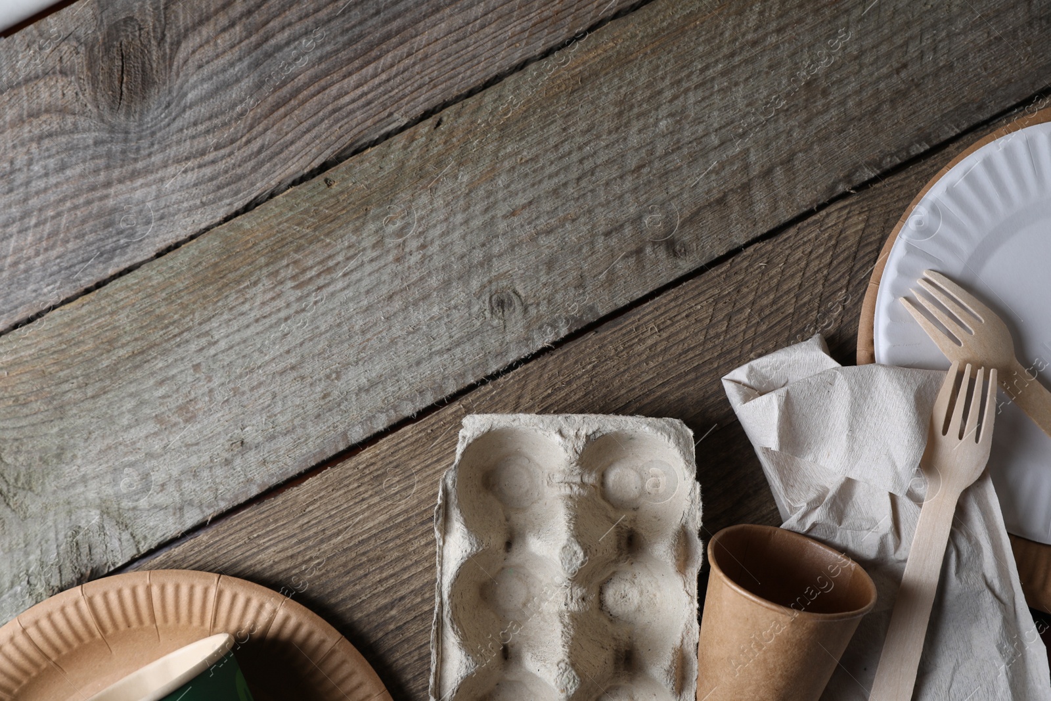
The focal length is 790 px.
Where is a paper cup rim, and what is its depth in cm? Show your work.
Pixel: (778, 606)
Endpoints: (709, 544), (875, 606)
Apparent span = sqrt((875 - 709)^2 + (606 - 544)^2) = 177 px
Actual span ≈ 6.8 cm
Depth = focal length * actual span / apparent span = 790 * 6.8 / 177 = 30.4 cm
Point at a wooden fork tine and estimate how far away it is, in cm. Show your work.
Pixel: (960, 404)
Endpoints: (954, 437), (969, 362)
Apparent span = sqrt((969 - 954)^2 + (437 - 362)^2) = 76 px
Actual span ≈ 3.3 cm
Depth = focal length * actual span / apparent span = 790 * 3.3 / 76 = 34.3 cm
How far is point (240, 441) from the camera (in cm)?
38.1
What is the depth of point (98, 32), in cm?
37.8
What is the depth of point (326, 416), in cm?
38.1
